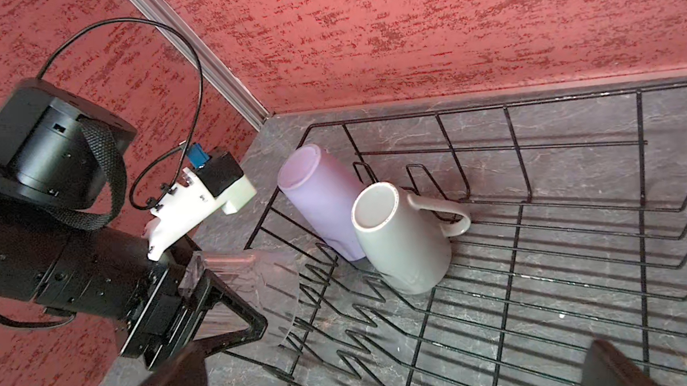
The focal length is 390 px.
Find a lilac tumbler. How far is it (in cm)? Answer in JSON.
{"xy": [317, 182], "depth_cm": 41.1}
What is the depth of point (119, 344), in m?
0.267
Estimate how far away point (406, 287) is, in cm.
40.2
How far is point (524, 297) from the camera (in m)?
0.384
